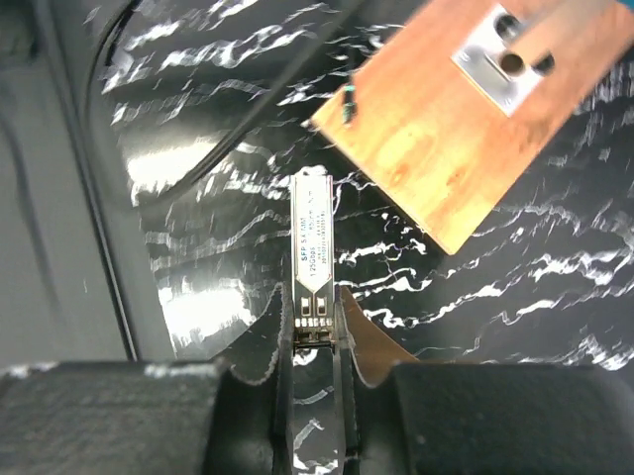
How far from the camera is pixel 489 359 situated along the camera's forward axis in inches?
17.82

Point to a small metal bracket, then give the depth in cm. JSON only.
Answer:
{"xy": [505, 64], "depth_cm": 40.8}

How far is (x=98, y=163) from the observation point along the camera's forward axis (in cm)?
39.4

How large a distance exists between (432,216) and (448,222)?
0.067 ft

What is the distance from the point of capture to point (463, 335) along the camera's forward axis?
44.9 centimetres

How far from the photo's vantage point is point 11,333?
0.368 metres

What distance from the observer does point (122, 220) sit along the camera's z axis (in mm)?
395

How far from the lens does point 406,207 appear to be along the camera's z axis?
43.4cm

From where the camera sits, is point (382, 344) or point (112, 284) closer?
point (382, 344)

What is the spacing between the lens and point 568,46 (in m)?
0.484

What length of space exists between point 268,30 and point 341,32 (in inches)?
3.28

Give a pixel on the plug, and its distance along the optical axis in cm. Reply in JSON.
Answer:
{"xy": [312, 247], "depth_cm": 12.3}

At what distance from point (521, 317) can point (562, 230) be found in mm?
123

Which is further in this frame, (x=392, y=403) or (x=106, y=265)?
(x=106, y=265)

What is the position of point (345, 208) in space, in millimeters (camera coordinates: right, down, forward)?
(27, -37, 434)

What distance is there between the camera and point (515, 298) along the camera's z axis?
0.464 m

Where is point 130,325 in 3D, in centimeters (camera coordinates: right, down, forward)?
(-19.3, 8.5, 39.0)

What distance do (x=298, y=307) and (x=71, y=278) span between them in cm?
35.2

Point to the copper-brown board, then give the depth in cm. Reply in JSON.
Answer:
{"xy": [466, 109], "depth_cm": 45.2}

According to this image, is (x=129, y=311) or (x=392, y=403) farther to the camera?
(x=129, y=311)
